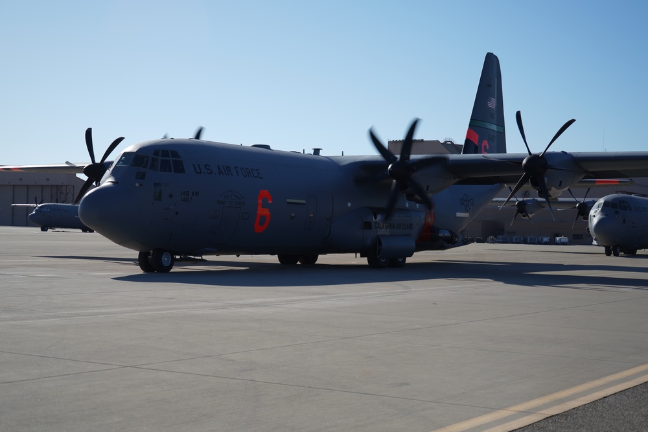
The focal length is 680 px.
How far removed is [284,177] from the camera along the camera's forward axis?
84.1ft

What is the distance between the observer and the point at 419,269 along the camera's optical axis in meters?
27.8

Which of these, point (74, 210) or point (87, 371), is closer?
point (87, 371)

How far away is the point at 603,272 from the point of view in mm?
26734

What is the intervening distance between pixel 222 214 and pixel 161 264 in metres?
2.62

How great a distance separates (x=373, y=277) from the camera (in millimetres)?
22406

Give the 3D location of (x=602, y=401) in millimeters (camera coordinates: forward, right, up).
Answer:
(6379, 2601, -1728)

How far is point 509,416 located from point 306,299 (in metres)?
9.19

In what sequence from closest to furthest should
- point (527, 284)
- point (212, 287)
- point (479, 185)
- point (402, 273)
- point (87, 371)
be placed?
point (87, 371)
point (212, 287)
point (527, 284)
point (402, 273)
point (479, 185)

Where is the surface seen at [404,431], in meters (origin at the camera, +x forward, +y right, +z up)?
(5.41, 0.64, -1.70)

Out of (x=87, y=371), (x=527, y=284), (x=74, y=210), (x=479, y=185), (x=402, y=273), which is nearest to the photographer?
(x=87, y=371)

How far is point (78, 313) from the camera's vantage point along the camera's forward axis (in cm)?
1177

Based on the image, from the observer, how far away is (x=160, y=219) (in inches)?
846

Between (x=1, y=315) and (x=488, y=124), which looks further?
(x=488, y=124)

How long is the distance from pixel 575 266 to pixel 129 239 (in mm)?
20711

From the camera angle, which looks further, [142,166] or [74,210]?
[74,210]

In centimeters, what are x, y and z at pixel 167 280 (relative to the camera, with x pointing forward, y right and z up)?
(1888, -432, -179)

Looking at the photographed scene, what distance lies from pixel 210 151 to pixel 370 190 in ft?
27.1

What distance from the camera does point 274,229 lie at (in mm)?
24984

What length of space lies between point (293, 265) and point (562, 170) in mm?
11679

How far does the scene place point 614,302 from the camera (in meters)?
15.5

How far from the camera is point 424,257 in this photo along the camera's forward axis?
134 feet

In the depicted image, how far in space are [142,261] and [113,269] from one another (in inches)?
64.8
